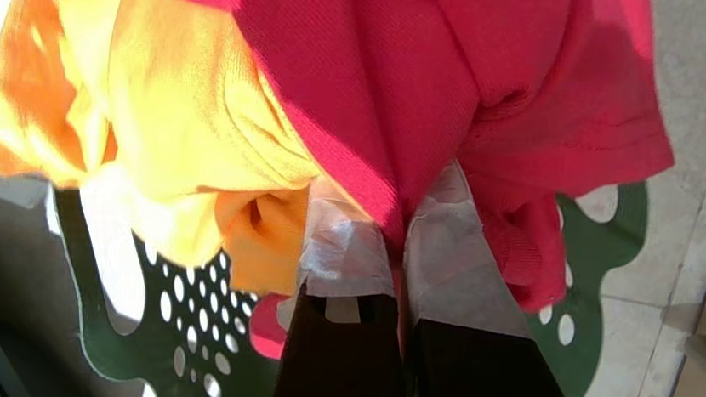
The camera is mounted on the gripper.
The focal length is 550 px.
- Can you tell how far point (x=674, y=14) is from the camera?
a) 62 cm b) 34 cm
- a
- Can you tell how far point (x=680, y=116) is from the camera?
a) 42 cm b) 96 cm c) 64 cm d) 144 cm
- c
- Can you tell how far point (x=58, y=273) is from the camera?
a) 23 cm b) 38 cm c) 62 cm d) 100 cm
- c
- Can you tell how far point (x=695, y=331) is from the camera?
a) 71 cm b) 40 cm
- a
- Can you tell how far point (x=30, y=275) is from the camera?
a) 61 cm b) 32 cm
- a
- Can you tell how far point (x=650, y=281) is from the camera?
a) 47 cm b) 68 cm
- b
